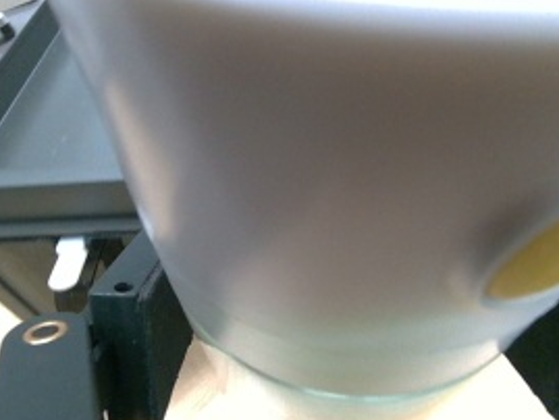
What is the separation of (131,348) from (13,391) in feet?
0.063

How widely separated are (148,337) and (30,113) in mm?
256

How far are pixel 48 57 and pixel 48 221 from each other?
18.2 centimetres

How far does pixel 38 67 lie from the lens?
0.312 metres

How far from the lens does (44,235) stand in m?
0.193

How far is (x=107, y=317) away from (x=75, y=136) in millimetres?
217

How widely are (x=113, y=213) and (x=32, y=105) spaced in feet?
0.481

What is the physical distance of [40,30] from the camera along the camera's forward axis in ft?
1.044

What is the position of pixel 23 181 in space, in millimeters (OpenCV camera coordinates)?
(-103, -11, 182)

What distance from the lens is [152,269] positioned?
8.1 cm

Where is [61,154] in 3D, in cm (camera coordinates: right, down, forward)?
(-12.2, -3.1, 25.4)

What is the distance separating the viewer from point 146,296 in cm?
7.4

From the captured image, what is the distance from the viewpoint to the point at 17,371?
63mm

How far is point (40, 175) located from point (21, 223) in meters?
0.027

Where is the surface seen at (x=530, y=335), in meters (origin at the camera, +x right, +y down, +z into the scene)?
(0.048, 0.024, 0.084)

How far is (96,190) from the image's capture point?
18.0 centimetres

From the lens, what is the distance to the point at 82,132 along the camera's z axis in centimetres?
26.5

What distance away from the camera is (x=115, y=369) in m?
0.076
